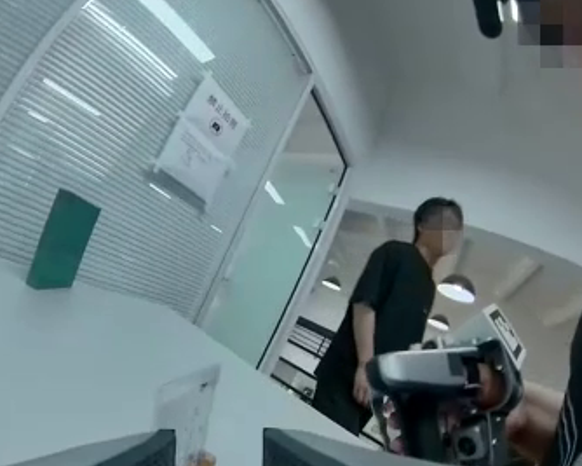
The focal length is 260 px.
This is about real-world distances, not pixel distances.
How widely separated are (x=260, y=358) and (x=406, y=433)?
2022mm

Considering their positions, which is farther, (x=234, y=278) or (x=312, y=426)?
(x=234, y=278)

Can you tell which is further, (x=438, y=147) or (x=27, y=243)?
(x=438, y=147)

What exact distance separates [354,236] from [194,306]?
4680 millimetres

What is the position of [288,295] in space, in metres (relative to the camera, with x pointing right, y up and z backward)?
(-0.012, -0.507, -2.130)

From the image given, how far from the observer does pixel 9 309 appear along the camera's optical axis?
0.292 metres

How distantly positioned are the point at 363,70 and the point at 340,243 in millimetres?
3660

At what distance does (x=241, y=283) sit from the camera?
158.5 centimetres

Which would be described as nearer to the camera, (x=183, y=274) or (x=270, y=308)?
(x=183, y=274)

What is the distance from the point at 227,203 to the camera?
131.2 cm

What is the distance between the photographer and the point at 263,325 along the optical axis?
6.297ft

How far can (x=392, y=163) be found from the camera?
2527mm

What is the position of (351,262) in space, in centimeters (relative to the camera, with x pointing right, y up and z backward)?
(121.5, -56.8, -538.5)

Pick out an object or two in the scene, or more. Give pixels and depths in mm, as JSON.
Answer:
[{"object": "card", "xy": [190, 414], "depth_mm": 140}]

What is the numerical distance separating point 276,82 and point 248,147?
1.453 feet

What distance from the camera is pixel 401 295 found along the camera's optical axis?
4.080ft

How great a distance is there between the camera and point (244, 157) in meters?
1.364

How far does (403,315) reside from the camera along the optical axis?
4.001 ft
